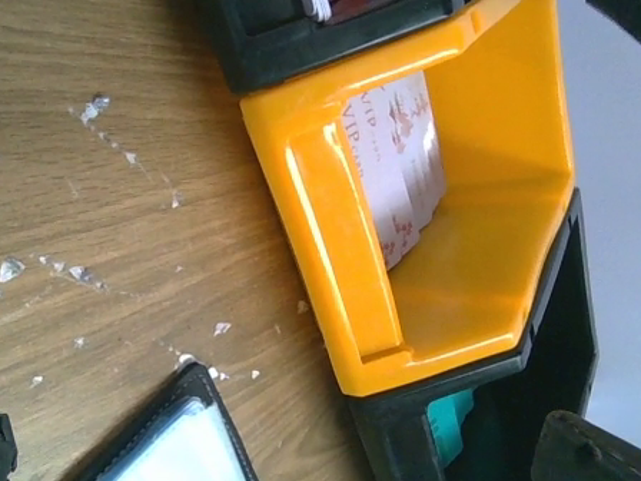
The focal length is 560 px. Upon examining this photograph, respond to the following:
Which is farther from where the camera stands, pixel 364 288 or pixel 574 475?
pixel 364 288

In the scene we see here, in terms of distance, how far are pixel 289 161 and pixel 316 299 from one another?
0.172 ft

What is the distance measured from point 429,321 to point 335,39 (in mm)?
118

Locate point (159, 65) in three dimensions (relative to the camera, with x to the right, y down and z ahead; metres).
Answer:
(-0.052, -0.056, 0.176)

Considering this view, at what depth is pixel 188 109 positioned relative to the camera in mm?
186

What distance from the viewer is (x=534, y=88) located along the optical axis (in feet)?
0.93

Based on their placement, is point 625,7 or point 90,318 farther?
point 90,318

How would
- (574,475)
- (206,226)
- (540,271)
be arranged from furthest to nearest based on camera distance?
(540,271)
(206,226)
(574,475)

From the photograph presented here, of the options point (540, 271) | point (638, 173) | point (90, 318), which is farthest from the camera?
point (638, 173)

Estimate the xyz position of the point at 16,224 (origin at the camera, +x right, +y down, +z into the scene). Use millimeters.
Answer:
(-77, -4, 136)

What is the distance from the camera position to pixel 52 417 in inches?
5.63

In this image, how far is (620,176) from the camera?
61.8 centimetres

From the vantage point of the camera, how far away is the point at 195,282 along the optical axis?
18.7 cm

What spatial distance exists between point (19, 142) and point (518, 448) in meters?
0.29

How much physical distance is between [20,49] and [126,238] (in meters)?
0.06

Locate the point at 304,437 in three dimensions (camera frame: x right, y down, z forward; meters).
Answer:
(-0.007, 0.084, 0.239)

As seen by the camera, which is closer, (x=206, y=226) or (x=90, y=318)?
(x=90, y=318)

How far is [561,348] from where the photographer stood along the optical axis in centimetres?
35.8

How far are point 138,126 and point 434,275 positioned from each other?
0.15 metres

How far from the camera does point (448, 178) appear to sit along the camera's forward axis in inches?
12.74

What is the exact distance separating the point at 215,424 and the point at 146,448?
0.03 metres

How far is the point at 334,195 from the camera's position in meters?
0.18

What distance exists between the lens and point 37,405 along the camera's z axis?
0.14 meters
